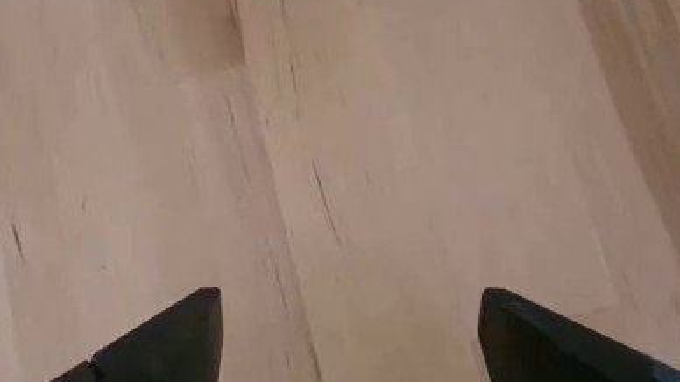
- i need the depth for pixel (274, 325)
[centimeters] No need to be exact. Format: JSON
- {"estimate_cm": 17}
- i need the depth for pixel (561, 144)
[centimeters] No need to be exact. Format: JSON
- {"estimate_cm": 19}
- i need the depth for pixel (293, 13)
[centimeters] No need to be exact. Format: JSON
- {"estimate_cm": 20}
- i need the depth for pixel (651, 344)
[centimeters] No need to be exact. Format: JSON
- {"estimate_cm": 17}
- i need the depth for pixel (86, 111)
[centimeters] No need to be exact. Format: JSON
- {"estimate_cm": 19}
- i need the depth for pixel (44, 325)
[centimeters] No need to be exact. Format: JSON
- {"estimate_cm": 17}
